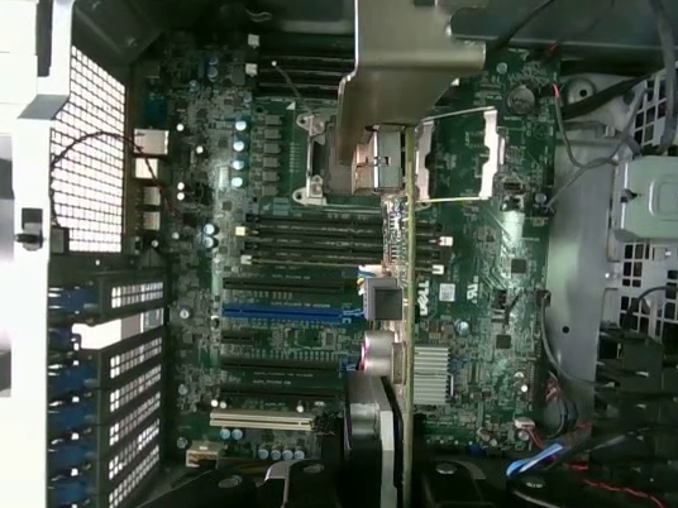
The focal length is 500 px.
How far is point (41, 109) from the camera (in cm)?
22.8
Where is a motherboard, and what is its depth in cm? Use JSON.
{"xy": [270, 240], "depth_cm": 37.4}
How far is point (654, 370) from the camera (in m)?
0.31
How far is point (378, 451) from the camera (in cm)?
11.9
